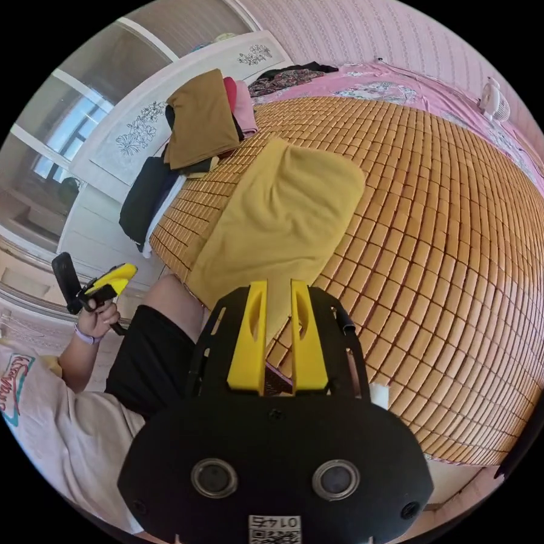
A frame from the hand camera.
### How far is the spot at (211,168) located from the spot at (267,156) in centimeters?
16.6 cm

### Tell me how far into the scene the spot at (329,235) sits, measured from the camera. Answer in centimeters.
21.6 cm

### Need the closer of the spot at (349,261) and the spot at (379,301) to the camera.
the spot at (379,301)

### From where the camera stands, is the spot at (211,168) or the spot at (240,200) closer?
the spot at (240,200)

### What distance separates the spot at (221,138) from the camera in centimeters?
33.9 cm

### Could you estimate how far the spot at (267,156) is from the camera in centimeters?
33.1 cm

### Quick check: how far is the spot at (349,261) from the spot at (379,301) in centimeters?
6.0 cm

